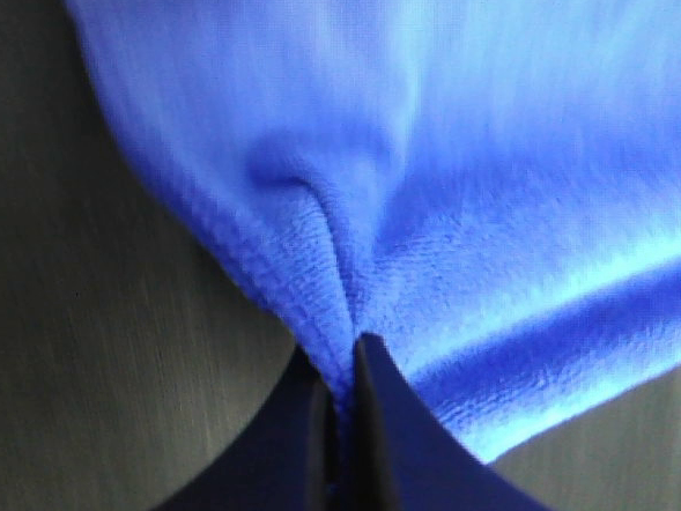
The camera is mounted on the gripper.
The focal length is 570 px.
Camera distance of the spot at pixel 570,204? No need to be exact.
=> 197 mm
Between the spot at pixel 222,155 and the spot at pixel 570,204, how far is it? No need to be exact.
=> 121 mm
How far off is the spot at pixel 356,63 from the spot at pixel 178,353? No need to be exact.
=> 93 mm
